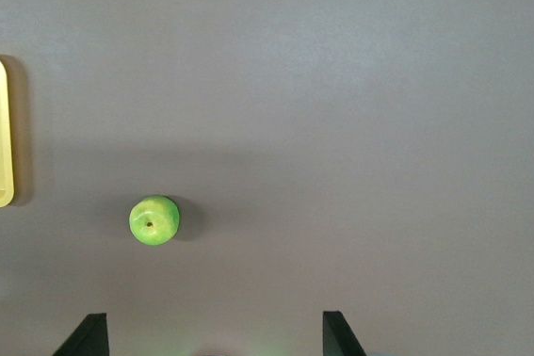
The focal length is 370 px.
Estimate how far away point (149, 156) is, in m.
0.628
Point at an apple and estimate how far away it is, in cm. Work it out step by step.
Position in the image: (153, 220)
Opposite edges: (129, 220), (179, 220)
Apparent span = 179 - 129 = 50 px
Physical span ≈ 8.0 cm
Depth = focal length · physical span / apparent span = 370 · 8.0 / 50 = 59.2 cm
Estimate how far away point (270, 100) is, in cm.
58.6
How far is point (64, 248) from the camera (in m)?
0.688
